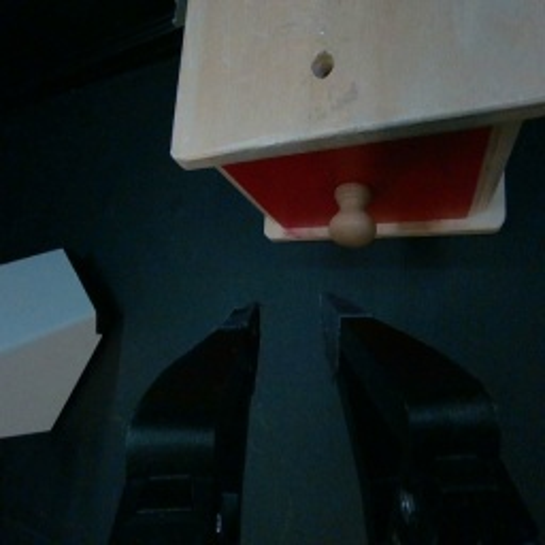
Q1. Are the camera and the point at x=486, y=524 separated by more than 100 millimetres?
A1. No

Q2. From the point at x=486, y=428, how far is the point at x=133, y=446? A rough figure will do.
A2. 8 centimetres

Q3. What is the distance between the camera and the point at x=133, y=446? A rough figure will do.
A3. 7 centimetres

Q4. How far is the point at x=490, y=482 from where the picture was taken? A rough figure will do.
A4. 7 centimetres

